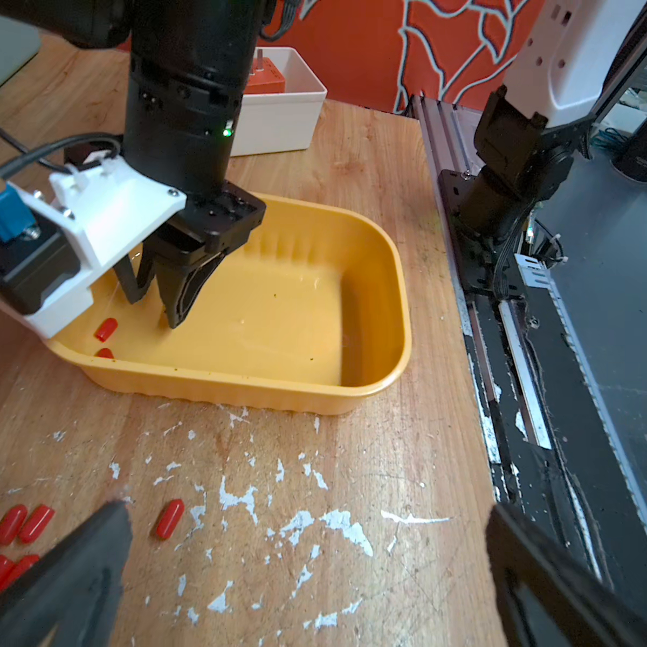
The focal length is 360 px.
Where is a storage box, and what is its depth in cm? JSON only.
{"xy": [277, 122], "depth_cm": 42.9}
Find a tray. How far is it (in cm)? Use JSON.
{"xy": [295, 333], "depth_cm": 31.5}
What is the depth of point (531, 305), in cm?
38.7
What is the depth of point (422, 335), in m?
0.34
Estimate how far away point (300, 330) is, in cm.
31.8
